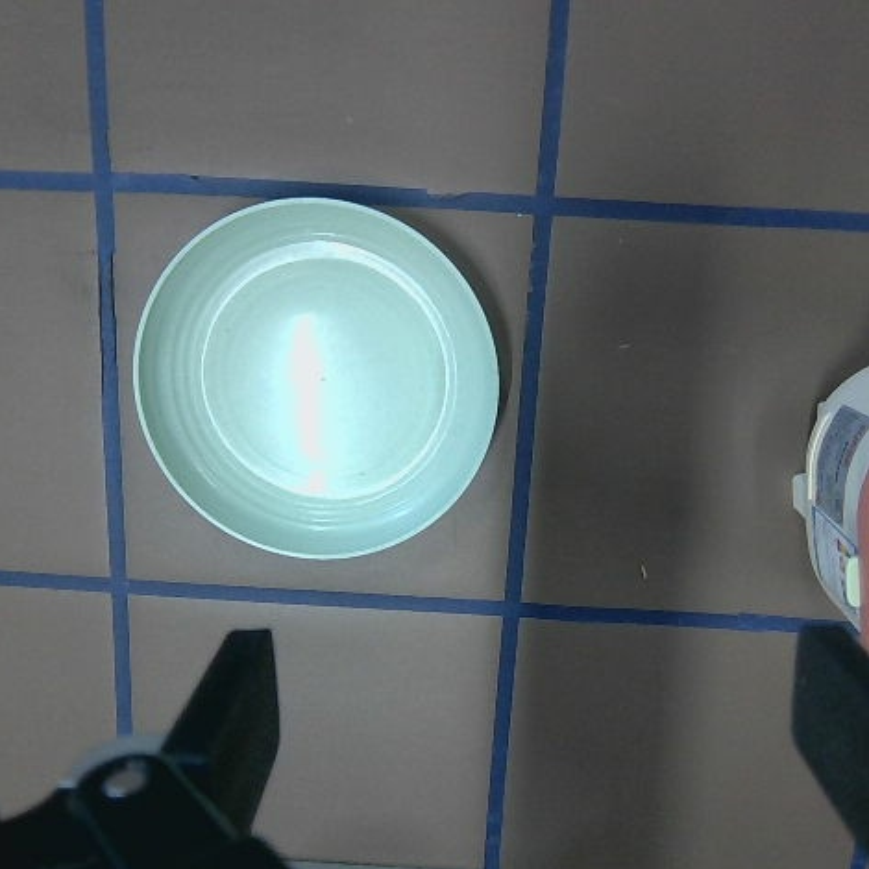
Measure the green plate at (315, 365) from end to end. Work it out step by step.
True span: about 20.3 cm
Endpoints: (135, 379), (498, 379)
Span in pixels = 498 - 135 = 363 px
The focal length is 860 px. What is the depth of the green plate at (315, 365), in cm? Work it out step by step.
Distance from the camera = focal length * true span / span in pixels = 860 * 20.3 / 363 = 48.1 cm
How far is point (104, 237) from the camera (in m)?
0.481
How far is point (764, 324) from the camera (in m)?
0.482
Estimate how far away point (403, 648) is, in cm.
52.1
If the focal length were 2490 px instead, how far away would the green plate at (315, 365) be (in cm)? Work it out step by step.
Distance from the camera = focal length * true span / span in pixels = 2490 * 20.3 / 363 = 139.2 cm
